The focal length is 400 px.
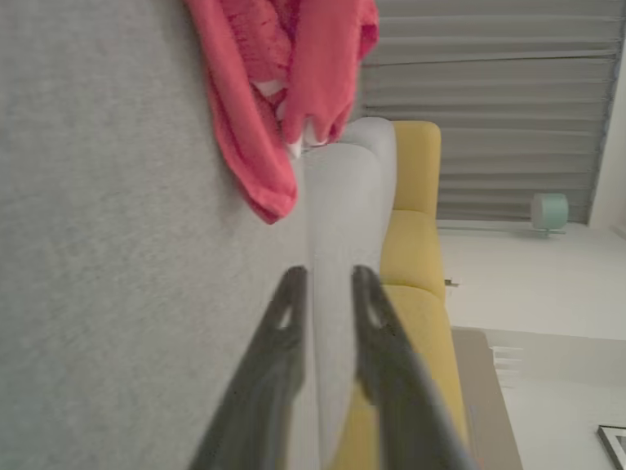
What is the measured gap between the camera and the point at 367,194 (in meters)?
1.148

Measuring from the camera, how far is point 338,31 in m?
0.184

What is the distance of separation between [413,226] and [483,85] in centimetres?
171.0

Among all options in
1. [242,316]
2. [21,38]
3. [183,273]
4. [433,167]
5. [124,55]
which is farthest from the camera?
[433,167]

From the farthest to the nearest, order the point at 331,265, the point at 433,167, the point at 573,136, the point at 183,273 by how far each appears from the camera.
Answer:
the point at 573,136
the point at 433,167
the point at 331,265
the point at 183,273

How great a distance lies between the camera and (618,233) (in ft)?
10.753

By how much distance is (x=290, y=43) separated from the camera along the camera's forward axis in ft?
0.629

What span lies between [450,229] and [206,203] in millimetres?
3595

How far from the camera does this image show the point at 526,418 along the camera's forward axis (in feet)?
5.832

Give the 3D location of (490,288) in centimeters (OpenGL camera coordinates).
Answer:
(110.8, -33.1, -243.0)

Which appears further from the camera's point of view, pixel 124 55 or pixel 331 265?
pixel 331 265

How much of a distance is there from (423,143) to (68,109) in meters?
2.870

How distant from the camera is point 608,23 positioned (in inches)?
119.78

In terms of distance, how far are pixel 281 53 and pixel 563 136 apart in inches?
156.91

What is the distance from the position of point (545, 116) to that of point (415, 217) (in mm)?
1722

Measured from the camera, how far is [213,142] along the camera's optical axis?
196 mm

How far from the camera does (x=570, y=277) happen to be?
8.294 feet

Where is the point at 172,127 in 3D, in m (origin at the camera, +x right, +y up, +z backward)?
(-0.058, 0.044, -0.167)

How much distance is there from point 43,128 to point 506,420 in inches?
65.81

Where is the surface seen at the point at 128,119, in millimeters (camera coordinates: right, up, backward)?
(-65, 41, -143)

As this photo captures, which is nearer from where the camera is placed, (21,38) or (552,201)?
(21,38)

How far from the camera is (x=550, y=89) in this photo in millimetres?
3306

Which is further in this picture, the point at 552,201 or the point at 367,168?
the point at 552,201
